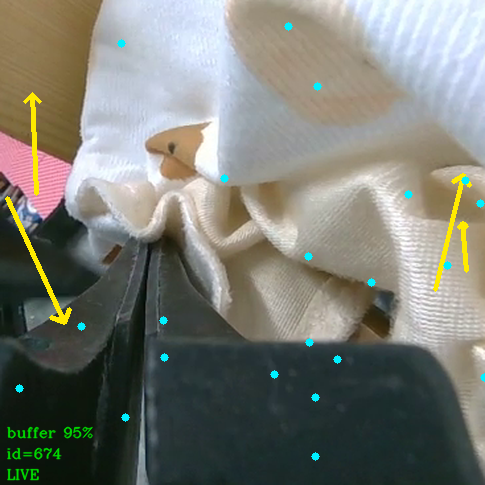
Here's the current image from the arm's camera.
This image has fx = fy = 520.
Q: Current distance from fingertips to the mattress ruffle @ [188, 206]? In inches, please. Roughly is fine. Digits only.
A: 1
